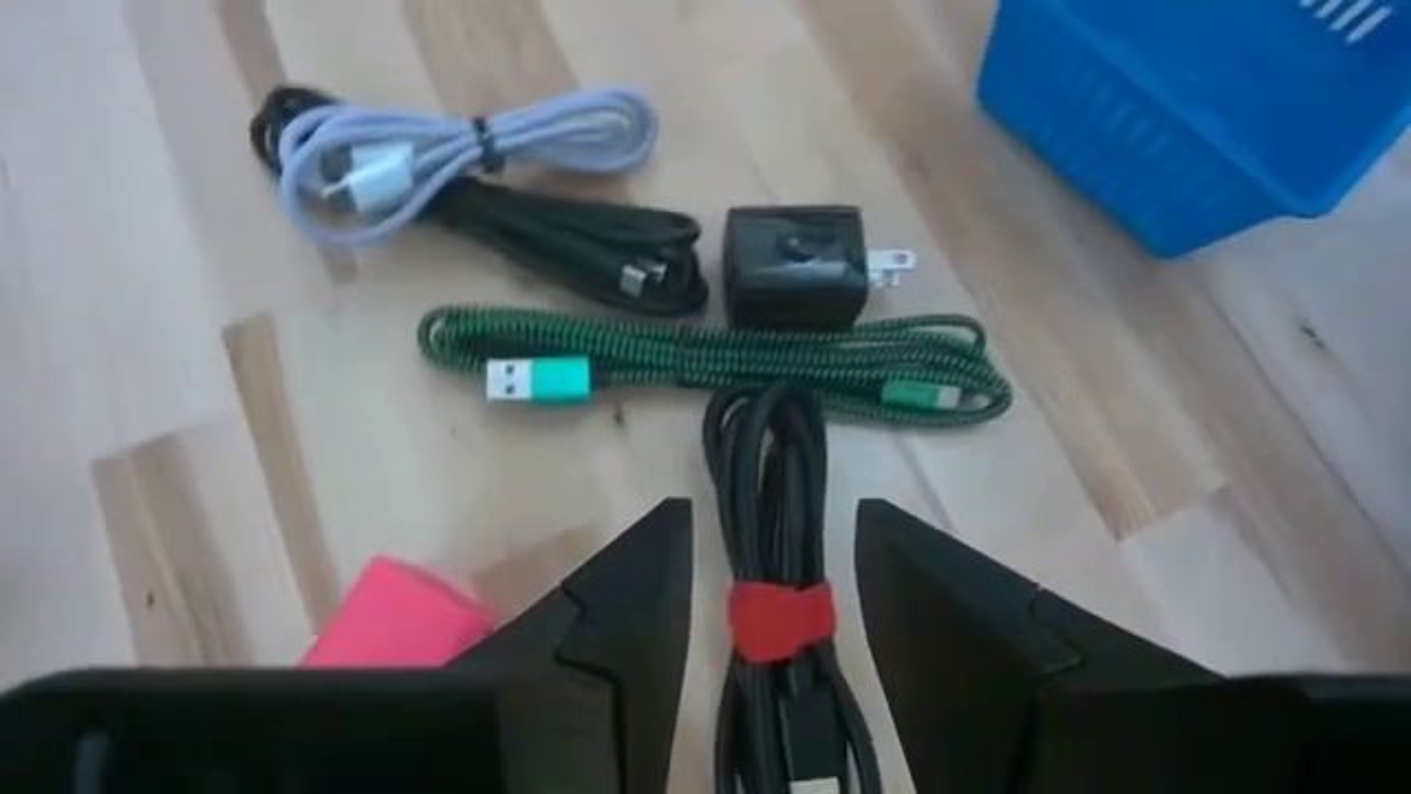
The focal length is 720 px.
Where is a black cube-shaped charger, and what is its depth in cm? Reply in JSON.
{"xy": [799, 265], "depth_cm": 20.3}
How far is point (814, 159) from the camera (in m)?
0.249
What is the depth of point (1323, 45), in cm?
27.1
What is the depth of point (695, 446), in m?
0.217
